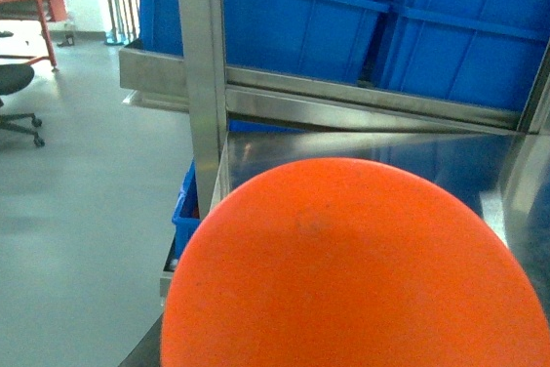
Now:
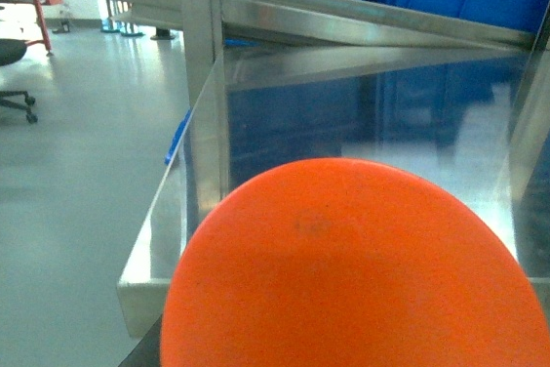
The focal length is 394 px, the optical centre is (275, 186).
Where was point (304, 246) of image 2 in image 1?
moved
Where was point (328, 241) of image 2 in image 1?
moved
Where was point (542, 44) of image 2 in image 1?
[525, 127]
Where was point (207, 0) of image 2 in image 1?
[212, 95]
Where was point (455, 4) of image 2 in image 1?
[445, 86]
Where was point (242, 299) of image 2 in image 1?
moved
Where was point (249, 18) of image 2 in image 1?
[252, 106]
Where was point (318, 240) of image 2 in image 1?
moved
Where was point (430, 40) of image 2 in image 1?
[421, 123]
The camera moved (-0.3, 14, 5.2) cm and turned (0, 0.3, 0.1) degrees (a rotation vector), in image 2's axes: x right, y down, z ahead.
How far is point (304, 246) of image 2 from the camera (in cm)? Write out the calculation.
Same point in image 1: it moved, so can't triangulate
Estimated depth ≈ 6.6 cm
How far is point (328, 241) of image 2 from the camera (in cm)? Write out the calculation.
Same point in image 1: it moved, so can't triangulate
Estimated depth ≈ 6.6 cm
